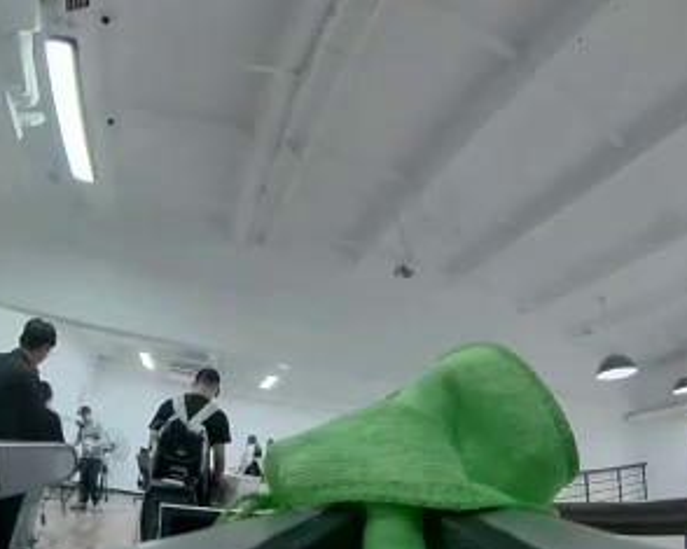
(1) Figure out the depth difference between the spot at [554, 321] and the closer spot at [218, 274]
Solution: approximately 0.88 m
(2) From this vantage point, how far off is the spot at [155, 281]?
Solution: approximately 3.52 m
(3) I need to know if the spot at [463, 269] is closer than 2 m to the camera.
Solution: no
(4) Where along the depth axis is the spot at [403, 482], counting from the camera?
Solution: approximately 0.09 m
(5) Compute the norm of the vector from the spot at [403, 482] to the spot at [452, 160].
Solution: approximately 3.14 m
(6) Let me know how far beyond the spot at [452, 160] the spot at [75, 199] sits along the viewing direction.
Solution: approximately 0.57 m
